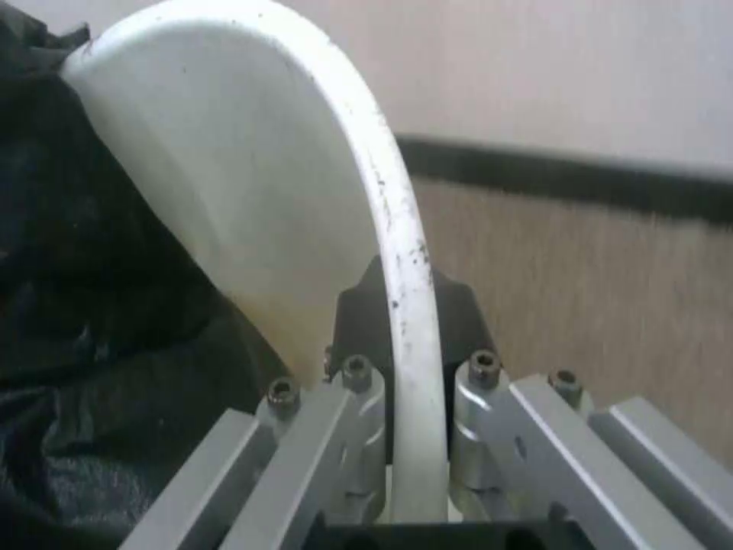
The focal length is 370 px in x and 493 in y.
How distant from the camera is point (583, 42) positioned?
337mm

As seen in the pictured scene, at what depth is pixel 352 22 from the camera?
15.66 inches

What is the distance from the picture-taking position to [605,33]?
0.326 meters
